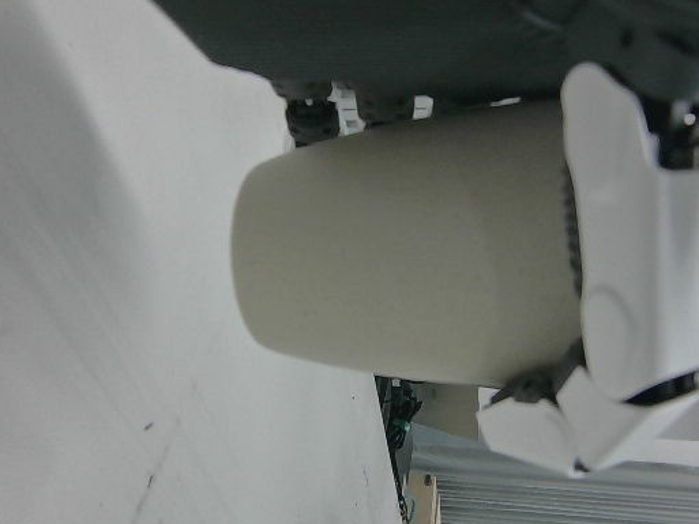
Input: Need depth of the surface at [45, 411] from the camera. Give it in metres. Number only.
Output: 0.260
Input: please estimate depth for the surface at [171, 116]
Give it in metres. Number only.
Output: 0.345
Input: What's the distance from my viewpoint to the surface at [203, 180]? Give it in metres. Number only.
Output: 0.385
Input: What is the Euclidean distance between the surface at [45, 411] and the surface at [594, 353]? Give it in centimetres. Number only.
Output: 23.8
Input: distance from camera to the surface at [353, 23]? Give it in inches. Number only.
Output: 3.3
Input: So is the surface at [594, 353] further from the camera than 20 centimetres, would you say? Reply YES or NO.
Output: NO
